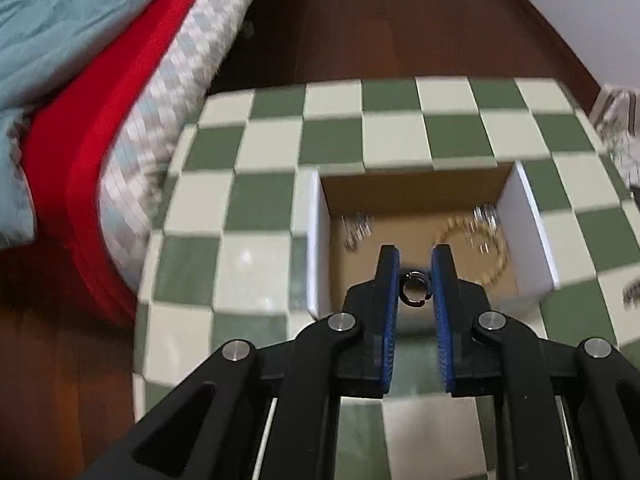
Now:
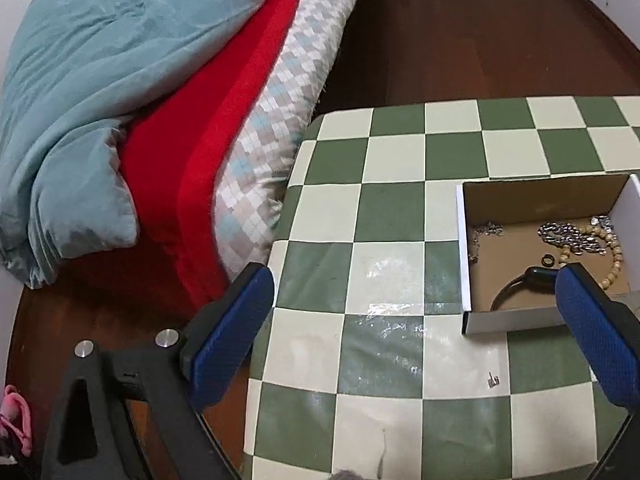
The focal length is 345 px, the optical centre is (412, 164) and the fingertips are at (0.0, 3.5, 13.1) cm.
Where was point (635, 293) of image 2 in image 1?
[522, 295]
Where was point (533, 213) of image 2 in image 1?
[409, 203]
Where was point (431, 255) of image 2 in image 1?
[298, 247]
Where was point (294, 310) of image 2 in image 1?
[168, 302]
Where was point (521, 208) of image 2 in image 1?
[395, 197]
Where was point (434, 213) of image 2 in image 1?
[304, 202]
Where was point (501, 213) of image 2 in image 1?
[371, 203]
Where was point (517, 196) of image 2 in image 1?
[388, 184]
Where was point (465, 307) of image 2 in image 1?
[313, 301]
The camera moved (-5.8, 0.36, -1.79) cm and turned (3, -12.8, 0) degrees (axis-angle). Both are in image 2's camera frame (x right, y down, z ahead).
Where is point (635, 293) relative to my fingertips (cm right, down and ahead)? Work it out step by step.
Match in image 1: (522, 295)
Lens distortion: too large to triangulate
Estimated depth: about 22.3 cm
Right of the camera: about 18.1 cm
Down from the camera: about 10.5 cm
From the fingertips = (right, down, depth) - fingertips = (18.1, 10.5, 22.3) - (0.0, 3.5, 13.1) = (18.1, 7.0, 9.2) cm
Between the fingers? no
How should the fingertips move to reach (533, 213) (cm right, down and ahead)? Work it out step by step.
Match in image 1: (409, 203)
Lens distortion: too large to triangulate
Estimated depth: about 33.7 cm
Right of the camera: about 12.4 cm
Down from the camera: about 5.0 cm
From the fingertips = (right, down, depth) - fingertips = (12.4, 5.0, 33.7) - (0.0, 3.5, 13.1) = (12.4, 1.5, 20.6) cm
Between the fingers? no
